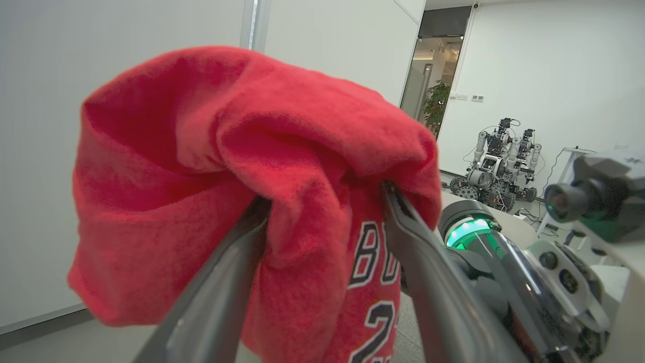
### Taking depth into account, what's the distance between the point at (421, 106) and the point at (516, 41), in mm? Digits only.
1800

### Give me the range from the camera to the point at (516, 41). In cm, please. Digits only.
317.6

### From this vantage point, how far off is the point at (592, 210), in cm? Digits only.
10.2

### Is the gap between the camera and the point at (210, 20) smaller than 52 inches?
yes

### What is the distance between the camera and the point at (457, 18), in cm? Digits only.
374.1

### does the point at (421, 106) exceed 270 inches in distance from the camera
no

